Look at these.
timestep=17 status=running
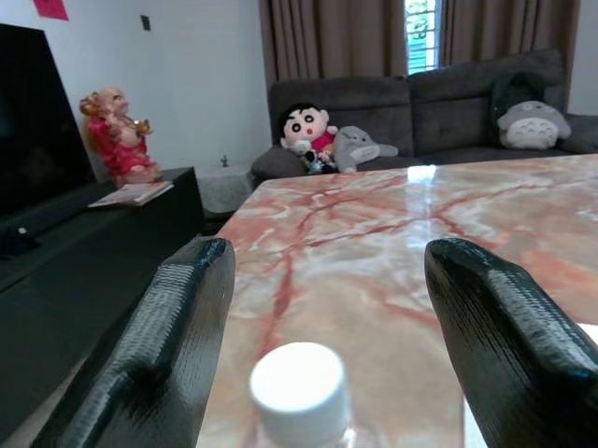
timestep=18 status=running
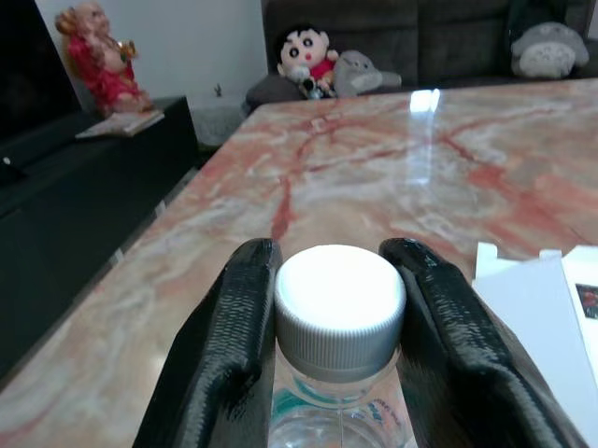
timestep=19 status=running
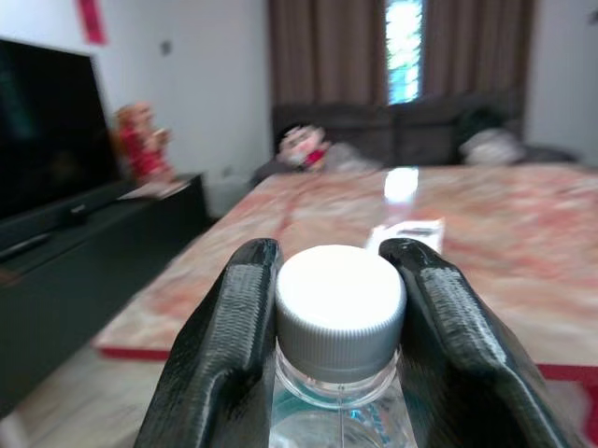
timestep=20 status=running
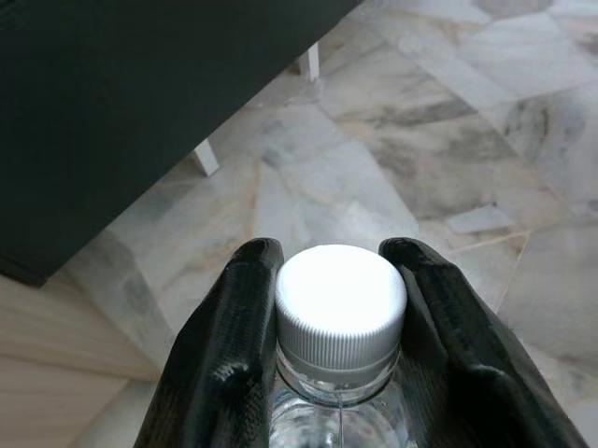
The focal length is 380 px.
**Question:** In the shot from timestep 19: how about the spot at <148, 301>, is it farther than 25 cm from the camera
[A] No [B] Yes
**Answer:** [B]

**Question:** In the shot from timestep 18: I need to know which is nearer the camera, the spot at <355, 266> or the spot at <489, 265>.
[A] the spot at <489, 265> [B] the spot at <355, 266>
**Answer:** [B]

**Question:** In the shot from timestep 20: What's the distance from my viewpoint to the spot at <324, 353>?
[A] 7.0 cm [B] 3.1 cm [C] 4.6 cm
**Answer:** [A]

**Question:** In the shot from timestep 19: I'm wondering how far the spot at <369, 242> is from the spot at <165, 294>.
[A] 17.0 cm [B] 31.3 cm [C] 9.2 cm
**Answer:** [B]

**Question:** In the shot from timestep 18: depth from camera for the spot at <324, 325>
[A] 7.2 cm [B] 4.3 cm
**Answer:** [A]

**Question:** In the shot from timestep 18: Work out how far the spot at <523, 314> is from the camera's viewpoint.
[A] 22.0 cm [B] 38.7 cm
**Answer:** [A]

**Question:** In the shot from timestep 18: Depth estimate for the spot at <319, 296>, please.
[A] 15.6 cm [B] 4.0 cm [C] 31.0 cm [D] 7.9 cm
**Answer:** [D]

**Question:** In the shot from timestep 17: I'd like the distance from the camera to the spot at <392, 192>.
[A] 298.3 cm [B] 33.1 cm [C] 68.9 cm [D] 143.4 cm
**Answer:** [C]

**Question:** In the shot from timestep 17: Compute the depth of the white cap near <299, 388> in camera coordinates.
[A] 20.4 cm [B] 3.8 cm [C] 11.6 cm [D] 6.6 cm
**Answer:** [C]

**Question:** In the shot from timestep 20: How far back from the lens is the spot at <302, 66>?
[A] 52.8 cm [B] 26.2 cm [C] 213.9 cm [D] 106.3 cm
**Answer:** [D]

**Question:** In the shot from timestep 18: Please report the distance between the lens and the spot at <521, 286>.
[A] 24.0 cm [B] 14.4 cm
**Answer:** [A]

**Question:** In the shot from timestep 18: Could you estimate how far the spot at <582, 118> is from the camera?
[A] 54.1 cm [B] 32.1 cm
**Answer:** [A]

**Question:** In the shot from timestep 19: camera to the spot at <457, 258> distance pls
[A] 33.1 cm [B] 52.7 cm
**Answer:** [B]

